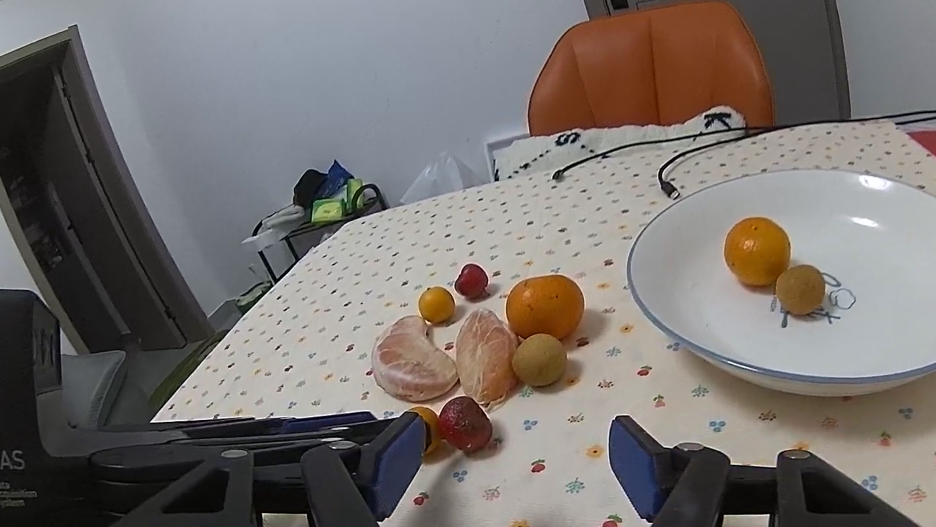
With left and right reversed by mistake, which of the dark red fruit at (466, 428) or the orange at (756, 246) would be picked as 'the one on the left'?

the orange

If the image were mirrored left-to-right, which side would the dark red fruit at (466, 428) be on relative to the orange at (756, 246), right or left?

right

